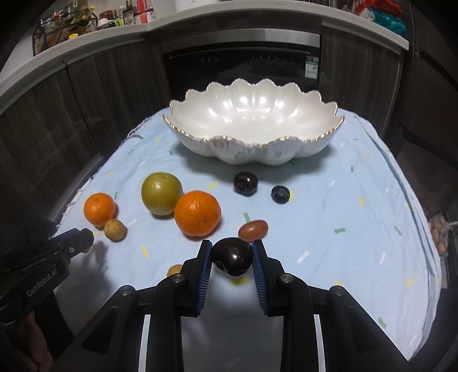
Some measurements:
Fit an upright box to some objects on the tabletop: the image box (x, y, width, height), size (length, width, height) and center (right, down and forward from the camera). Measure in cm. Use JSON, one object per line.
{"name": "orange fruit", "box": [174, 191, 47, 46], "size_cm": [4.1, 3.1, 3.5], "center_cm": [-2.7, 2.9, 15.9]}

